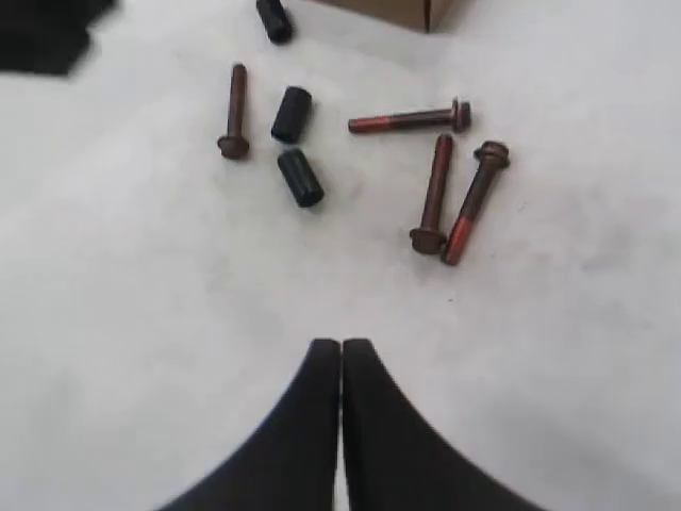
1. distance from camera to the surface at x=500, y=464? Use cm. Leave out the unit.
24.3
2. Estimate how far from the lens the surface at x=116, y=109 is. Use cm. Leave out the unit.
37.9
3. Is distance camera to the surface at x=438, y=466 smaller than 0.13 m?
Yes
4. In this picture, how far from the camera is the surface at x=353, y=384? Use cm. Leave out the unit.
9.5
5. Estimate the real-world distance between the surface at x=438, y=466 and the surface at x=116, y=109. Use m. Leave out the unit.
0.374
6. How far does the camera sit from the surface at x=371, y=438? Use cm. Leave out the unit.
7.8
